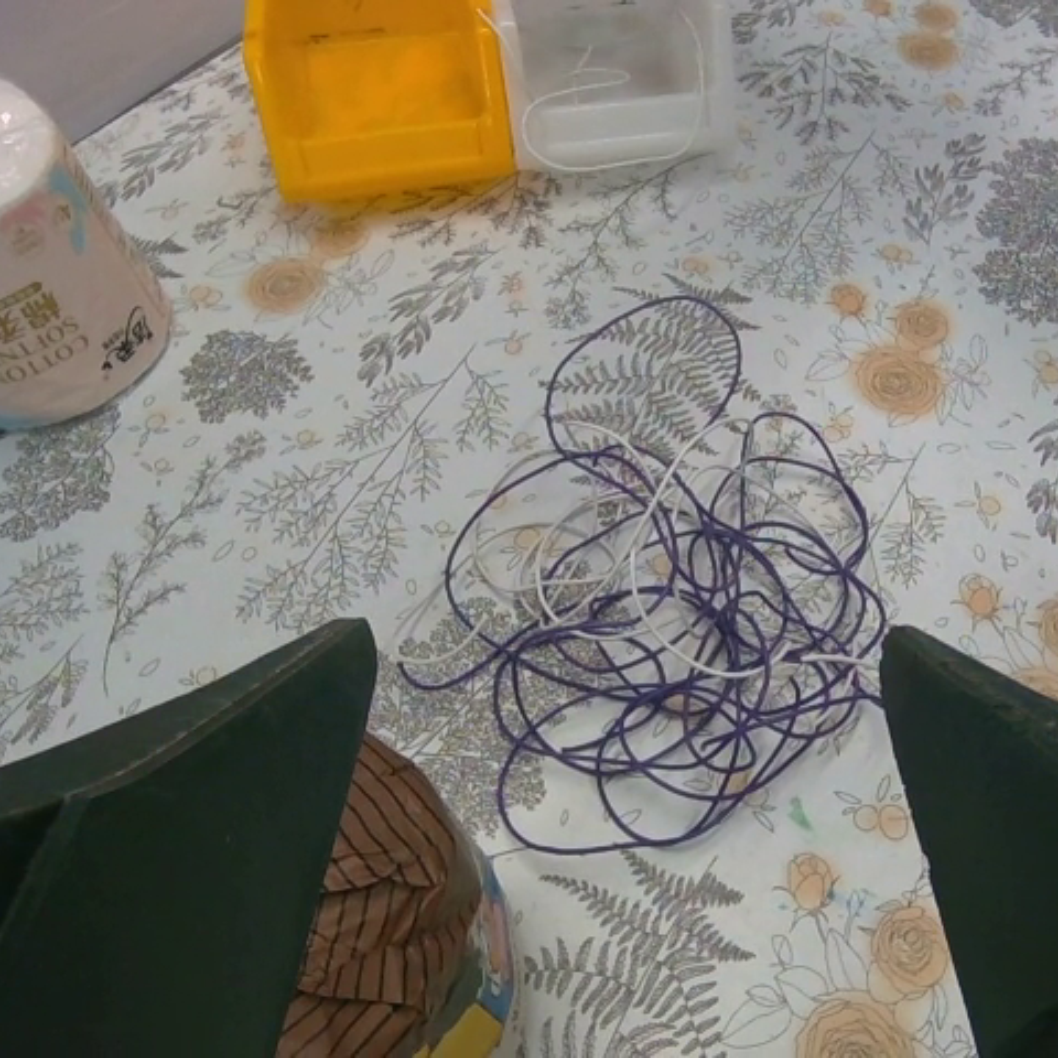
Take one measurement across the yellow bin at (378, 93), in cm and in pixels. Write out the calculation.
True size ≈ 12.1 cm
Edges: (255, 105), (500, 72)
Apparent size = √((500 − 255)² + (105 − 72)²) = 247 px
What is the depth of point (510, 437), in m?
0.401
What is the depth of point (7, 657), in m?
0.344
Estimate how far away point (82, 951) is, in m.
0.071
